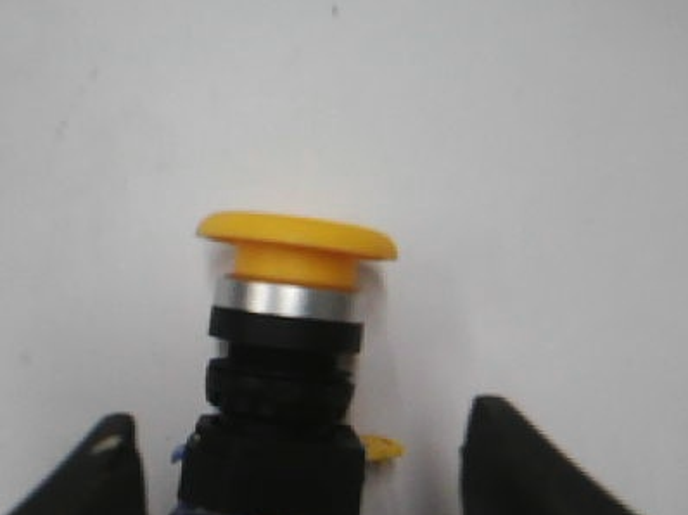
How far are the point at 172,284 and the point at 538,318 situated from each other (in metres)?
0.071

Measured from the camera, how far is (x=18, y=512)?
0.087m

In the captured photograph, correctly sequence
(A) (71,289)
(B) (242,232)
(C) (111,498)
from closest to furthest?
1. (C) (111,498)
2. (B) (242,232)
3. (A) (71,289)

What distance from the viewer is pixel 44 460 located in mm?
154

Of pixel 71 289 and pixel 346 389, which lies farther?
pixel 71 289

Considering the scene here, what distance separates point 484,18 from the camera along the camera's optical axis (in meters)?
0.168

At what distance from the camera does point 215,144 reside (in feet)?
0.529

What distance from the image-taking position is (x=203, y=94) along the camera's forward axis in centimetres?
16.1

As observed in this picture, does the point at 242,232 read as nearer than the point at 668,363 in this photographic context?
Yes

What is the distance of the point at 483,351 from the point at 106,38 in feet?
0.309

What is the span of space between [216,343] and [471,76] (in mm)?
71

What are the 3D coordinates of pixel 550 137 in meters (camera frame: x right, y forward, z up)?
(0.041, 0.168, 0.024)

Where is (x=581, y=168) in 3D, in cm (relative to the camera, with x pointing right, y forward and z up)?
(4.7, 16.8, 1.8)

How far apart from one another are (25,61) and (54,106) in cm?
1.0

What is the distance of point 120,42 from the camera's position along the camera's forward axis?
16.0 centimetres

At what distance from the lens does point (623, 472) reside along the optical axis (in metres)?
0.167

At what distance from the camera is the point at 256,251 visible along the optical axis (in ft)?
0.451

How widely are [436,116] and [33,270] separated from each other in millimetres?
82

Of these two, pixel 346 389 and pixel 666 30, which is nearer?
pixel 346 389

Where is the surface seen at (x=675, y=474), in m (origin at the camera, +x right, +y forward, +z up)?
(0.064, 0.168, -0.042)

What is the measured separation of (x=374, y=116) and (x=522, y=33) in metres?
0.034

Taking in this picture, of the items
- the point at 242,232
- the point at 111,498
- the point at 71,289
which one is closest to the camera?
the point at 111,498

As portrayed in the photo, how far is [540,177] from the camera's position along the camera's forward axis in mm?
167
